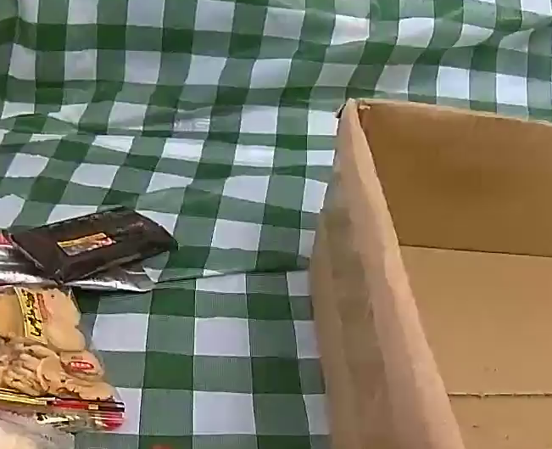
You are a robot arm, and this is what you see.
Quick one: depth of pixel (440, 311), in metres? 0.370 metres
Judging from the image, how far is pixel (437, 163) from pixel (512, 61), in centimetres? 27.9 centimetres
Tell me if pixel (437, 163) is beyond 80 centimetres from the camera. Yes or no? no
